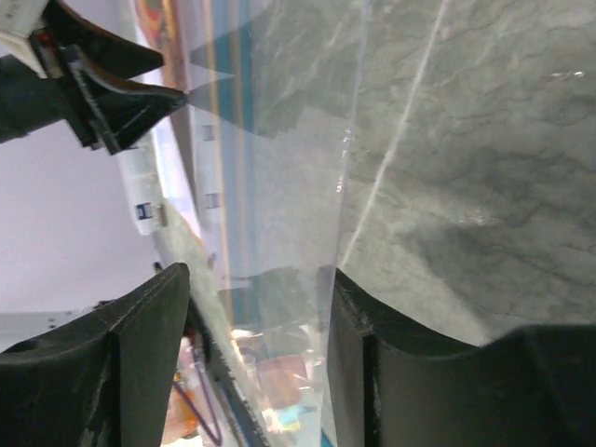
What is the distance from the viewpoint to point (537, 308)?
0.370 ft

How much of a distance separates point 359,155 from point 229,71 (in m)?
0.15

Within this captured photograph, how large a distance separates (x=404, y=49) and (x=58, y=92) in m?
0.26

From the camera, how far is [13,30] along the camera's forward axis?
0.23 metres

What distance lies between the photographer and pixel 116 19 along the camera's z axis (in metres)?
0.68

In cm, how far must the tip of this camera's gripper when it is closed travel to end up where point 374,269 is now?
5.5

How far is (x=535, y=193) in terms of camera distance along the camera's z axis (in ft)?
0.35

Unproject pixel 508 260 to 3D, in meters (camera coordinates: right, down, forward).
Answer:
(0.059, 0.010, 0.117)

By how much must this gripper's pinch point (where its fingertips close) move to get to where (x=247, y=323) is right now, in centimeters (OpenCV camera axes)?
(-3.1, 7.4, 22.2)

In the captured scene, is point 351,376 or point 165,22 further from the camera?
point 165,22

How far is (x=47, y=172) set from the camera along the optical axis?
717mm

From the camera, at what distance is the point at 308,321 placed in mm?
244

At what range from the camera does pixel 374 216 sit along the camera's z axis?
167 millimetres

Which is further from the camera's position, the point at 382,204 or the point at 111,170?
the point at 111,170

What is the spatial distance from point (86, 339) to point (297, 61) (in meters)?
0.16

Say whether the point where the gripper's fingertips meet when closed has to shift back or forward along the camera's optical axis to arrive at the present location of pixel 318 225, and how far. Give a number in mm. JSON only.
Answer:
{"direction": "forward", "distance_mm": 61}

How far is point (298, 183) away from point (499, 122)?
0.12 meters

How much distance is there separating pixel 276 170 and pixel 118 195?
666 mm

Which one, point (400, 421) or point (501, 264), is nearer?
point (400, 421)

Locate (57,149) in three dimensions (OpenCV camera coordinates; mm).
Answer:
(-445, -137, 711)

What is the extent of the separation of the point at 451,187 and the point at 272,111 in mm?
126

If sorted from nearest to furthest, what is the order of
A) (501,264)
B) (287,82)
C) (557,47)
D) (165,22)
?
(557,47)
(501,264)
(287,82)
(165,22)

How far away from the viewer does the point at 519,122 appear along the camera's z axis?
10.6 cm

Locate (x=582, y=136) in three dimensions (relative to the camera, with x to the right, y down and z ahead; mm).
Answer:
(63, -19, 94)

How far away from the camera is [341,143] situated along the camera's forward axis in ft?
0.57

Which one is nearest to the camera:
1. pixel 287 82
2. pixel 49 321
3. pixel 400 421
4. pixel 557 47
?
pixel 400 421

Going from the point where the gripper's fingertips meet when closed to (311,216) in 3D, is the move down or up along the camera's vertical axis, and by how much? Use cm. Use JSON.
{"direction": "up", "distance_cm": 2.2}
